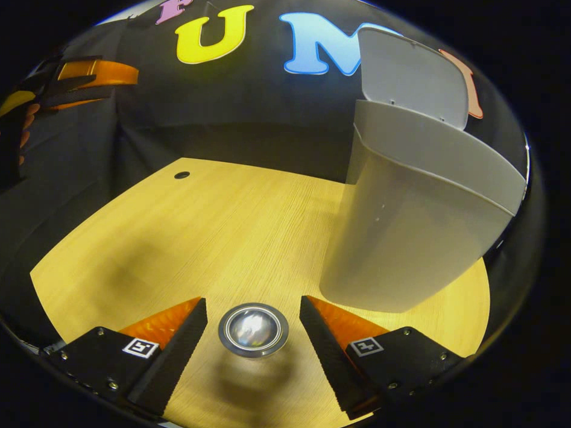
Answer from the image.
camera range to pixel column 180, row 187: 50.4 cm
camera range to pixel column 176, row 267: 29.3 cm
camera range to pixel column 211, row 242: 35.3 cm
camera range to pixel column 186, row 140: 60.6 cm
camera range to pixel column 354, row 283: 22.2 cm
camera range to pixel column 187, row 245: 34.0 cm
